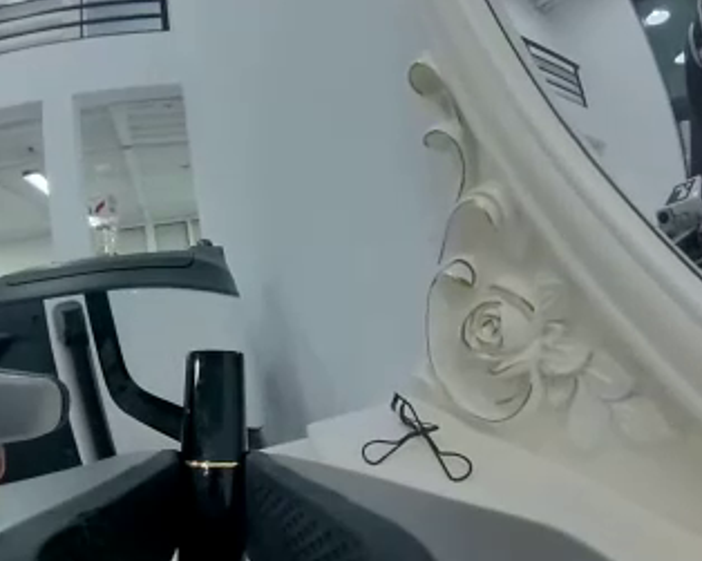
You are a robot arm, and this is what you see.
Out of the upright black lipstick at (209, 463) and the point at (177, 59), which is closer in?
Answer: The upright black lipstick at (209, 463).
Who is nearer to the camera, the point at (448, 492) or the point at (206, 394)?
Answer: The point at (206, 394).
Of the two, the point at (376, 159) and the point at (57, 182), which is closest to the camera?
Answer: The point at (376, 159).
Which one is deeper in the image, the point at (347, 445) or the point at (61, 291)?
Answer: The point at (61, 291).
